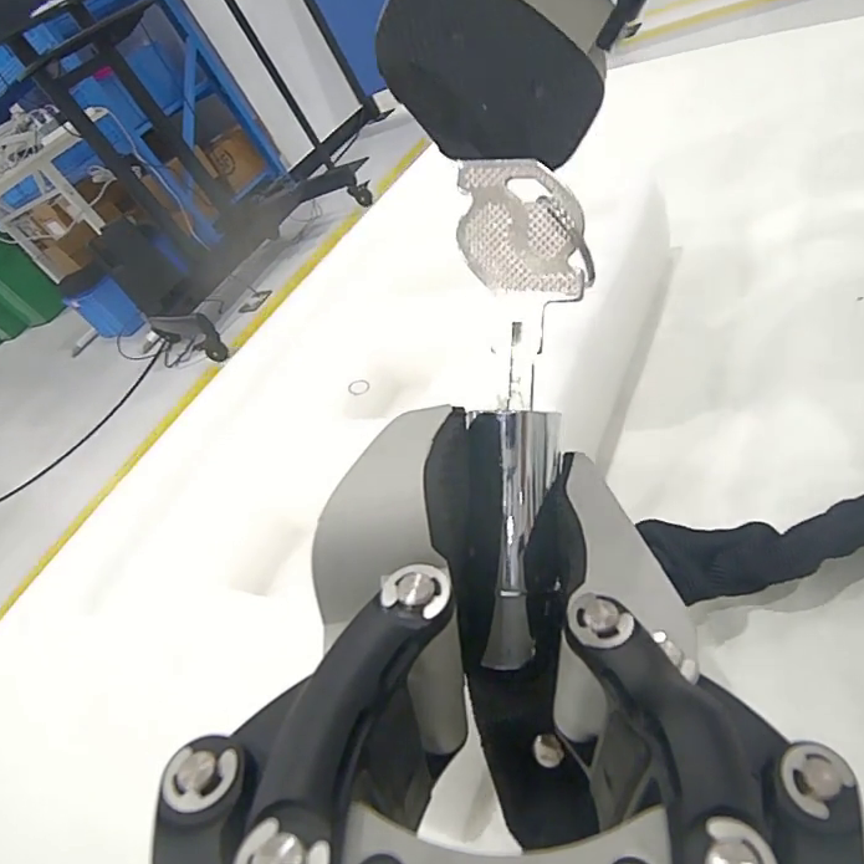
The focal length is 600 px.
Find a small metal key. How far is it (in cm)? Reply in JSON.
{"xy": [521, 249], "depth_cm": 11.3}
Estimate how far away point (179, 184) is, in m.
2.428
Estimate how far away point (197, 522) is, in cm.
25.9
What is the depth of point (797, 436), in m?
0.224
